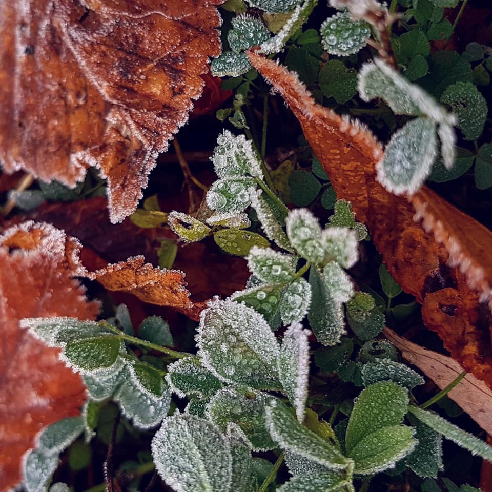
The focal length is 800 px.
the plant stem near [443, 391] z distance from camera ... 4.9 inches
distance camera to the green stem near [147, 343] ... 5.0 inches
